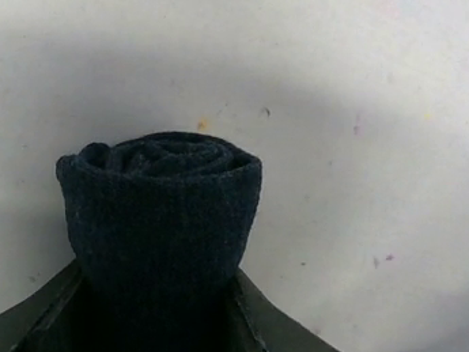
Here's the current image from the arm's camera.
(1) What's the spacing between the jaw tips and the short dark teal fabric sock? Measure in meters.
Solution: about 0.043 m
